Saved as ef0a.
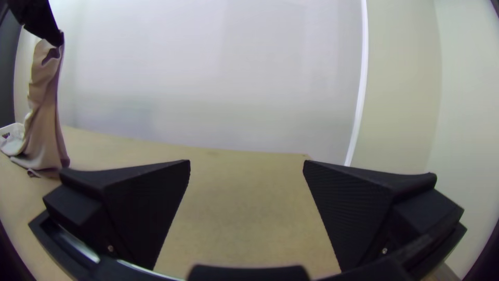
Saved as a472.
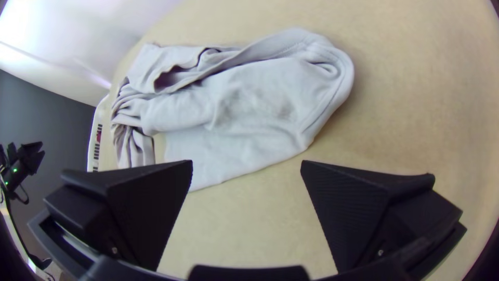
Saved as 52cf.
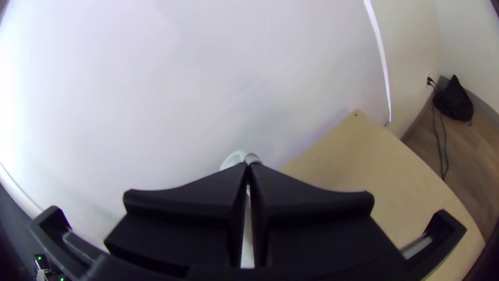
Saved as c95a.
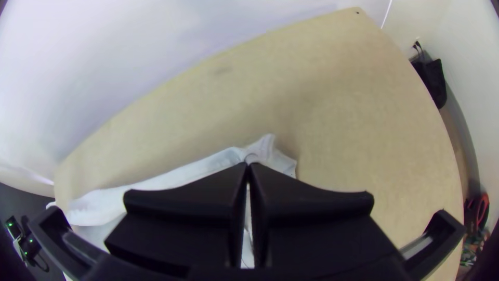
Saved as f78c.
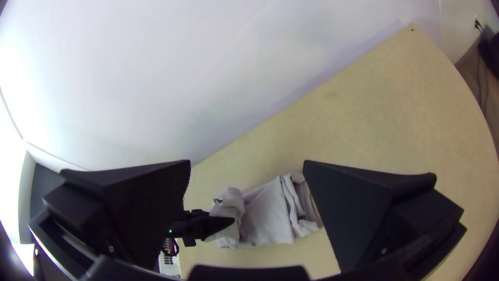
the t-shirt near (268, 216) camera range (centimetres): 38.9
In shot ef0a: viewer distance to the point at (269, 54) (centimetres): 59.2
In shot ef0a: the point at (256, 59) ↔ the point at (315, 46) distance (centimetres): 23.1
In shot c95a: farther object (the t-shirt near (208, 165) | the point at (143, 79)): point at (143, 79)
